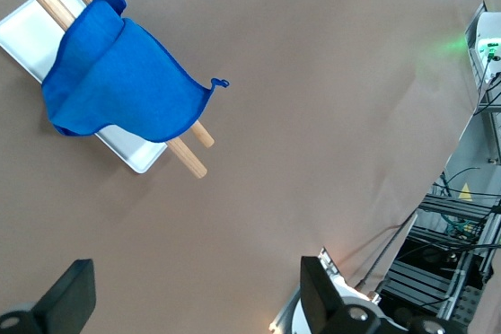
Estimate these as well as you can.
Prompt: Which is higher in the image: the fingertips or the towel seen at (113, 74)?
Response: the towel seen at (113, 74)

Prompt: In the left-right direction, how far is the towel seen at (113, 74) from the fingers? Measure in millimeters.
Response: 84 mm left

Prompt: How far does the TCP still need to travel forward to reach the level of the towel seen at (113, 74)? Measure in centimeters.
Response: 14.9 cm

